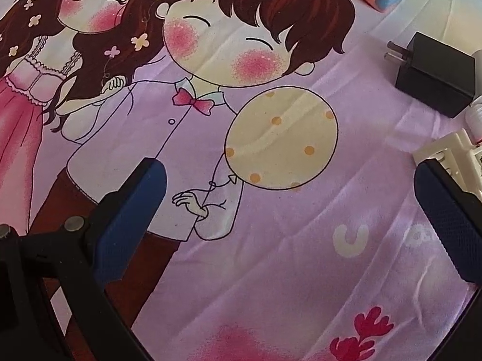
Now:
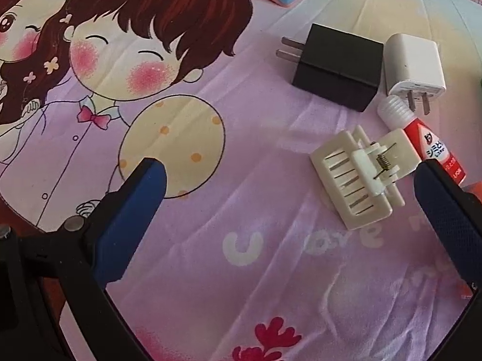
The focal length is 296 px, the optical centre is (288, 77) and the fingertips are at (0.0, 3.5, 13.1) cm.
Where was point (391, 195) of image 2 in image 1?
out of view
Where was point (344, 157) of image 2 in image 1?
[441, 157]
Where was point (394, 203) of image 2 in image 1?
out of view
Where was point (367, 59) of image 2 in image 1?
[464, 70]
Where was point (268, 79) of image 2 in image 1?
[375, 80]
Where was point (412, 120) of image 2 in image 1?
out of view
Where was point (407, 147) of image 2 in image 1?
out of view
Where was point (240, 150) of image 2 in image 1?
[351, 146]
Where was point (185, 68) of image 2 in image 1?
[296, 60]
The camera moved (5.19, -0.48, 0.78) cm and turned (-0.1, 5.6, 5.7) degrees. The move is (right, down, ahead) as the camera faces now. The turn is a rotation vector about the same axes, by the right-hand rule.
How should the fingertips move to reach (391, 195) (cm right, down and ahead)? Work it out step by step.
Match in image 1: out of view, so can't triangulate
Depth by eye ~ 13.3 cm
Right of the camera ~ 5.2 cm
Down from the camera ~ 5.9 cm
Offset = (right, down, depth) - fingertips = (5.2, 5.9, 13.3) - (0.0, 3.5, 13.1) = (5.2, 2.4, 0.2) cm
Would the fingertips close on that exact spot? no
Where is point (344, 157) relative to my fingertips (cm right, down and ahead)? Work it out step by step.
Match in image 1: (441, 157)
Lens distortion: too large to triangulate
Depth by eye ~ 14.7 cm
Right of the camera ~ 2.9 cm
Down from the camera ~ 4.1 cm
Offset = (right, down, depth) - fingertips = (2.9, 4.1, 14.7) - (0.0, 3.5, 13.1) = (2.9, 0.6, 1.6) cm
Would the fingertips close on that exact spot? maybe
